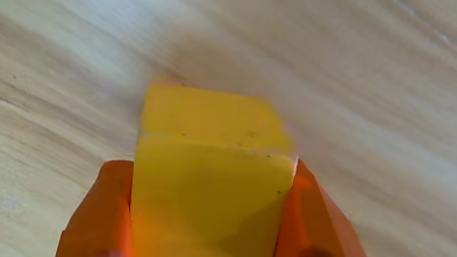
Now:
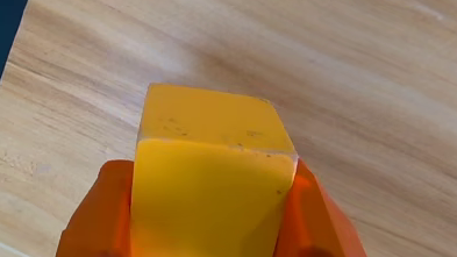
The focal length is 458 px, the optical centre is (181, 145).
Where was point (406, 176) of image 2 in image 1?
[420, 245]
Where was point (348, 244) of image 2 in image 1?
on the gripper
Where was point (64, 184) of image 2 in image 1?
[34, 222]
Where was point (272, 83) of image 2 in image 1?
[293, 140]
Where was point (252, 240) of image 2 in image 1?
moved
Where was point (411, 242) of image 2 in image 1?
out of view
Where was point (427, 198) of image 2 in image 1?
out of view
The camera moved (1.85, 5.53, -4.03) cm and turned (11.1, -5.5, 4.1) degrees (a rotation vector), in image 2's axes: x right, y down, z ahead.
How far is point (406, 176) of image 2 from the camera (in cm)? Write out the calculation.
In image 1: (420, 245)
Lens distortion: small
Corrected for the turn = (420, 245) rotated by (-11.1, 5.5, -4.1) degrees = (508, 331)
Disparity in y = 331 - 176 = 155 px
Pixels from centre = 331 - 145 = 186 px
Depth = (focal length * move down - pixels from centre * move ahead) / disparity = (458 * 5.53 - 186 * (-4.03)) / 155 = (2532.74 - (-749.58)) / 155 = 3282.32 / 155 = 21.2 cm
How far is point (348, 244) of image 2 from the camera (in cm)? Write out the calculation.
In image 1: it moves with the camera, so can't triangulate
Depth ≈ 10.5 cm
